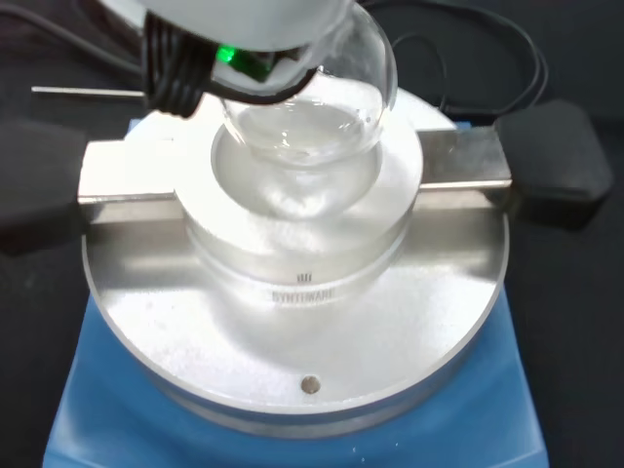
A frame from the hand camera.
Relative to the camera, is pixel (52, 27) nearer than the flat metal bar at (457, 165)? no
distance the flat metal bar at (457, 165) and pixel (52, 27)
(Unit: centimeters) ~29 centimeters
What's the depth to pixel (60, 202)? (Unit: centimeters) ~18 centimeters
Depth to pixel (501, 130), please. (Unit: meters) ~0.20 meters
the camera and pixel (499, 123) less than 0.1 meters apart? no
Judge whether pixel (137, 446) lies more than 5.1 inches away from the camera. yes
